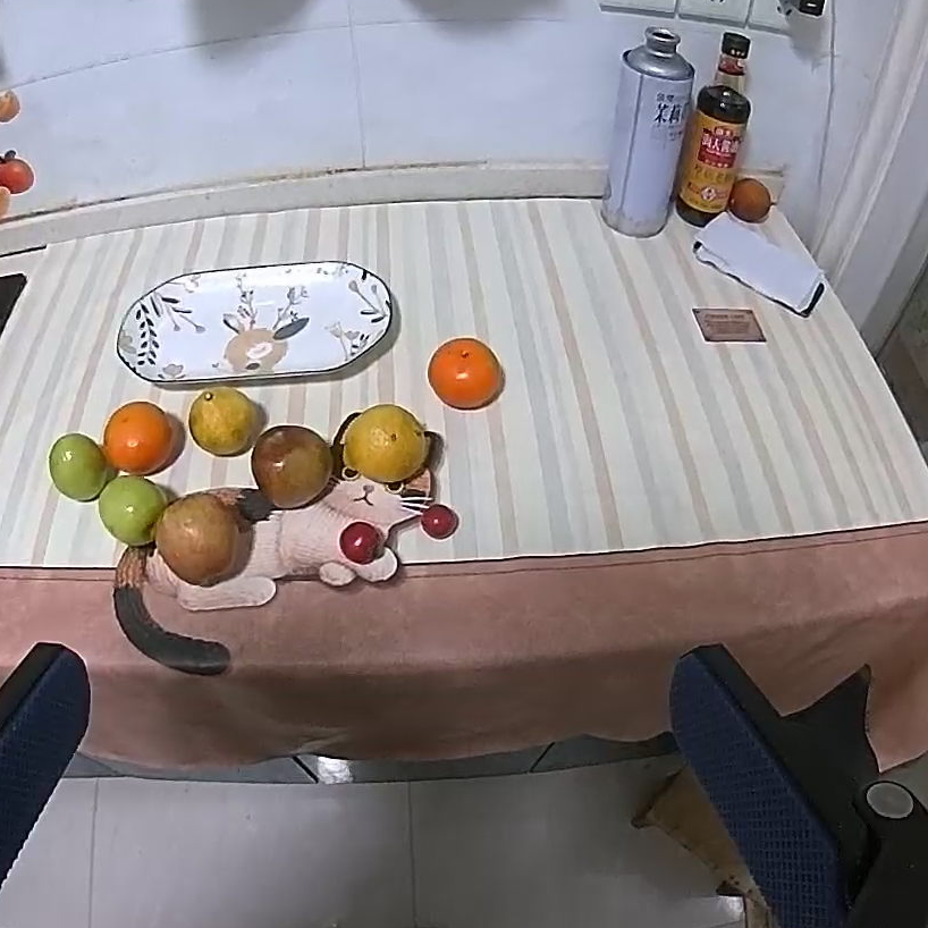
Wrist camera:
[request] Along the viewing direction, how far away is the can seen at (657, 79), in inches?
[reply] roughly 23.6 in
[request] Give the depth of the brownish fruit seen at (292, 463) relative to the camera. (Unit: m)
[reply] roughly 0.540 m
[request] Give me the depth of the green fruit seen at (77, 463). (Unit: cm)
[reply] roughly 56.2 cm
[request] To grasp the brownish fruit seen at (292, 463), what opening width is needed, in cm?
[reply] roughly 6.4 cm
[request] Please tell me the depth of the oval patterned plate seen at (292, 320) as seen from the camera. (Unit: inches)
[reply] roughly 27.3 in
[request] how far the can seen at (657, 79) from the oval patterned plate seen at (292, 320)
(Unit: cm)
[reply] roughly 45.2 cm
